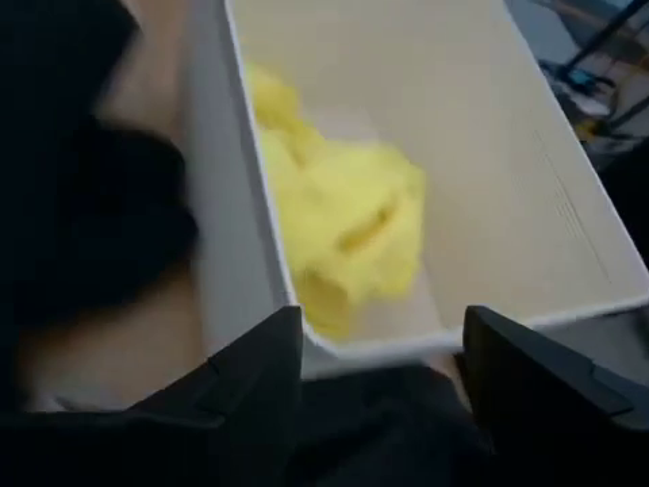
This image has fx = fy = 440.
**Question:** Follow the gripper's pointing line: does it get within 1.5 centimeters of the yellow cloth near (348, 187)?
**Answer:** No

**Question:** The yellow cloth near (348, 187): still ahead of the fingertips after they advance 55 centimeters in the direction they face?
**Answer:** No

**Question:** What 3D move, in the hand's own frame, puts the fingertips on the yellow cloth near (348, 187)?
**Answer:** 0.4 centimeters left / 2.5 centimeters down / 25.4 centimeters forward

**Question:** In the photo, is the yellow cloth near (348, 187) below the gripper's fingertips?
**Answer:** No

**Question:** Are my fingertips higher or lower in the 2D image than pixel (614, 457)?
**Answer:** Higher

